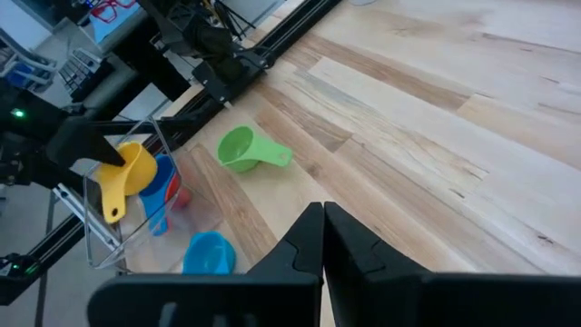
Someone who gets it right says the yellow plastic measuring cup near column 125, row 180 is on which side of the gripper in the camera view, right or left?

left

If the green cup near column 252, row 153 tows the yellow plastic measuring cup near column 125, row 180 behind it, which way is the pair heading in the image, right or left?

right

